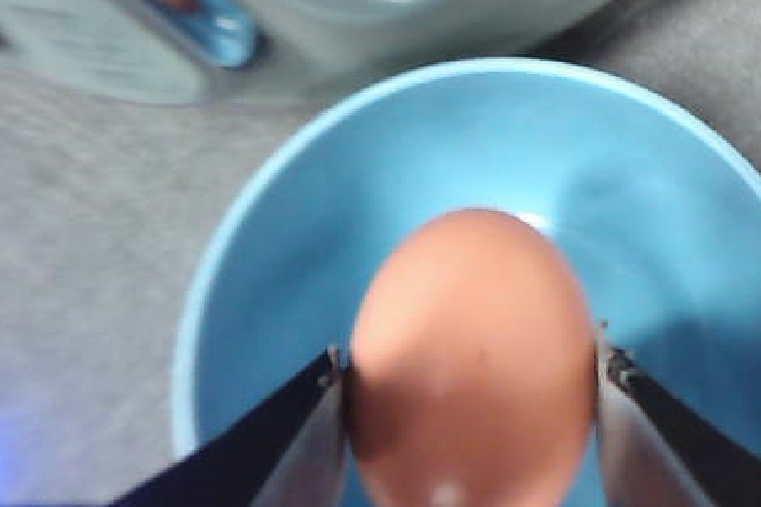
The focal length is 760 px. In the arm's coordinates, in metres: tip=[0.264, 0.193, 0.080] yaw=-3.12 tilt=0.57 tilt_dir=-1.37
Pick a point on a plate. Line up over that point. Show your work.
Plate: at (714, 258)
Spot straight below the gripper: (479, 404)
Gap right in the picture: about 0.046 m
Gap up in the picture: about 0.029 m
Picture right, in the arm's axes = (cos(yaw), sin(yaw)) = (cos(-3.12), sin(-3.12)) = (-1.000, -0.022)
Picture up, in the arm's axes = (-sin(yaw), cos(yaw)) = (0.022, -1.000)
Move = gap right * picture right + gap up * picture up = 0.046 * (-1.000, -0.022) + 0.029 * (0.022, -1.000) = (-0.045, -0.030) m
Goal = tip + move = (0.264, 0.193) + (-0.045, -0.030) = (0.219, 0.163) m
Length of the move = sqrt((-0.045)^2 + (-0.030)^2) = 0.054 m
Lined up before moving (within 0.02 m)? 0.054 >= 0.02, so no
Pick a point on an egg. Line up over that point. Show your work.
Egg: at (470, 384)
Spot straight below the gripper: (479, 404)
Gap right in the picture: about 0.000 m
Gap up in the picture: about 0.003 m
Picture right, in the arm's axes = (cos(yaw), sin(yaw)) = (cos(-3.12), sin(-3.12)) = (-1.000, -0.022)
Picture up, in the arm's axes = (-sin(yaw), cos(yaw)) = (0.022, -1.000)
Move = gap right * picture right + gap up * picture up = 0.000 * (-1.000, -0.022) + 0.003 * (0.022, -1.000) = (0.000, -0.003) m
Goal = tip + move = (0.264, 0.193) + (0.000, -0.003) = (0.264, 0.190) m
Length of the move = sqrt(0.000^2 + (-0.003)^2) = 0.003 m
Lined up before moving (within 0.02 m)? 0.003 < 0.02, so yes
